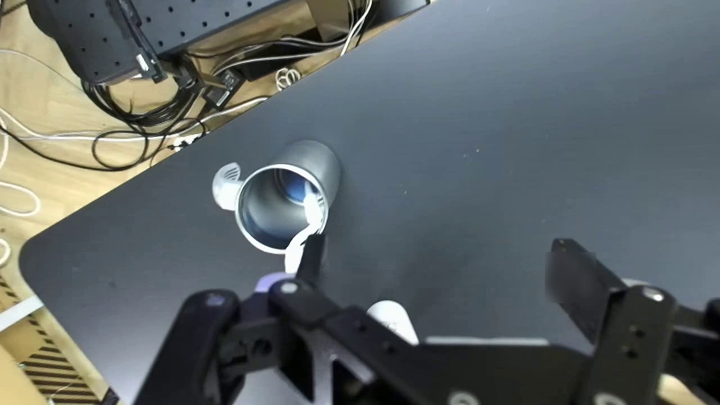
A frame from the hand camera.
In this image, which is closer: the white brush at pixel (313, 210) or the surface at (503, 80)?
the white brush at pixel (313, 210)

In this image, which is closer: the surface at (198, 225) or the surface at (559, 261)?
the surface at (559, 261)

In this image, which is closer: the surface at (17, 221) or the surface at (497, 64)?
the surface at (497, 64)

